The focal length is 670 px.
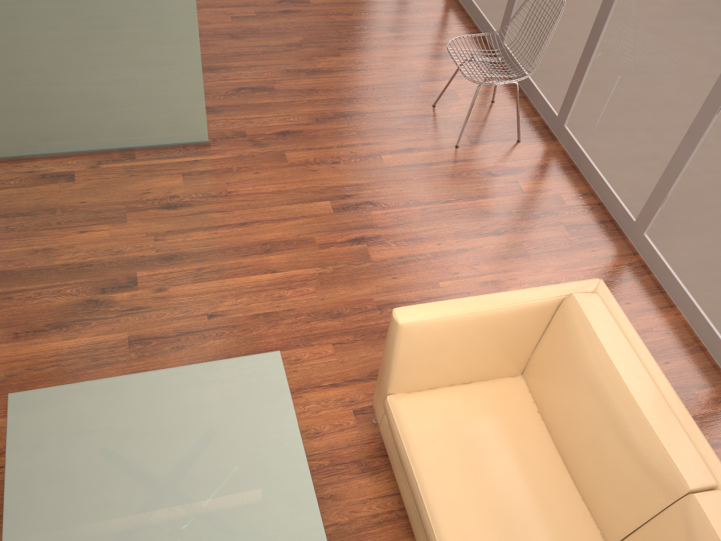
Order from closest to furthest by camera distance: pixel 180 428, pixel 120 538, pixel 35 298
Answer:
pixel 120 538, pixel 180 428, pixel 35 298

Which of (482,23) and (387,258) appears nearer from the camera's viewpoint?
(387,258)

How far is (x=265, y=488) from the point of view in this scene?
2085mm

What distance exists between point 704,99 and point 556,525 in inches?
88.0

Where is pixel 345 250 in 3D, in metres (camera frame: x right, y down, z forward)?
(-0.08, -0.11, 3.65)

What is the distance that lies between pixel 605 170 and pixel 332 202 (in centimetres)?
166

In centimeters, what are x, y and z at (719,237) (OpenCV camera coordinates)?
(176, -16, 329)

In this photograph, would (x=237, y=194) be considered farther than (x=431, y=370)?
Yes

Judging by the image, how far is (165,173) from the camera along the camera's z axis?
391 centimetres

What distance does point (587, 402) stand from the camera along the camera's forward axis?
230 cm

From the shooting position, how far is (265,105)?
4476 mm

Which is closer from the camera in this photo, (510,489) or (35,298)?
(510,489)

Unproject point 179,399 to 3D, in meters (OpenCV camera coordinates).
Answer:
(-0.63, 0.45, 2.27)

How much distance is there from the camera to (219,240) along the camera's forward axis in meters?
3.60

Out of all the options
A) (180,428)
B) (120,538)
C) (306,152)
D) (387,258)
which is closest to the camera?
(120,538)

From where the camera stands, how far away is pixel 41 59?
350 cm

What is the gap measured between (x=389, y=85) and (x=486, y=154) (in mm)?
914

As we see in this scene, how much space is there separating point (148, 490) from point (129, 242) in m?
1.78

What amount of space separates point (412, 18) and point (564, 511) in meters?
4.27

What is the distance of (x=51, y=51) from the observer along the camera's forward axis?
348cm

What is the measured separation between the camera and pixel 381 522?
2.62 meters

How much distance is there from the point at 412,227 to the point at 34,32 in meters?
2.15

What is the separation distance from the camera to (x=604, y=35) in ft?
13.1
